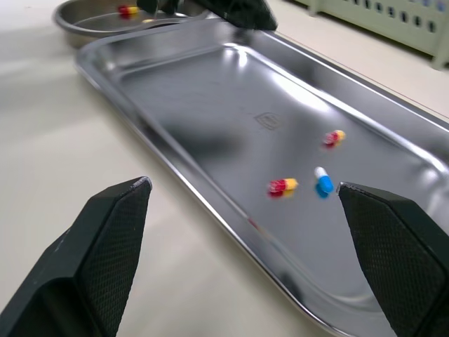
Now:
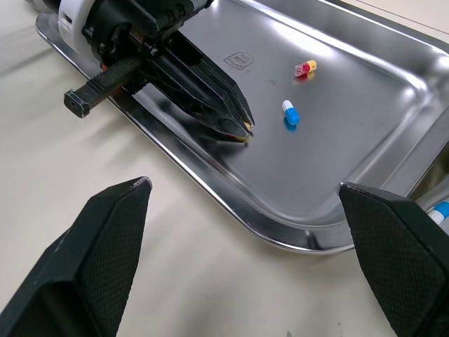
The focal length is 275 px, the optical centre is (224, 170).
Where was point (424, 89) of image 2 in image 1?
[447, 173]
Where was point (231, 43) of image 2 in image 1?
[261, 103]
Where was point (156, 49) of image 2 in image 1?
moved
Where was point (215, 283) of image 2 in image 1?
out of view
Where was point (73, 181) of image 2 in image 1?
hidden
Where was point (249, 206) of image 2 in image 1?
[297, 282]
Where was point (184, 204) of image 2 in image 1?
[215, 267]
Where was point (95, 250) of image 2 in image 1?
on the gripper
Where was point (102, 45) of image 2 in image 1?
moved
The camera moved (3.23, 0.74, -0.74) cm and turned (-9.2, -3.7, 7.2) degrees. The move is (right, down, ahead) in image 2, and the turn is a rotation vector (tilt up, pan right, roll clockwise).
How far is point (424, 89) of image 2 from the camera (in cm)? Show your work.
Same point in image 1: (447, 173)
Lens distortion: small
Corrected for the turn = (447, 173) rotated by (9.2, 3.7, -7.2) degrees = (479, 96)
Shift in x = 479 − 424 = 55 px
Pixels from centre = 479 − 224 = 255 px
Depth = (focal length × move right − pixels from centre × move ahead) / shift = (275 × 3.23 − 255 × (-0.74)) / 55 = (888.25 − (-188.7)) / 55 = 1076.95 / 55 = 19.6 cm
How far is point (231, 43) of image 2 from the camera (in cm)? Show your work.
Same point in image 1: (261, 103)
Lens distortion: small
Corrected for the turn = (261, 103) rotated by (9.2, 3.7, -7.2) degrees = (270, 47)
Shift in x = 270 − 231 = 39 px
Pixels from centre = 270 − 224 = 46 px
Depth = (focal length × move right − pixels from centre × move ahead) / shift = (275 × 3.23 − 46 × (-0.74)) / 39 = (888.25 − (-34.04)) / 39 = 922.29 / 39 = 23.6 cm
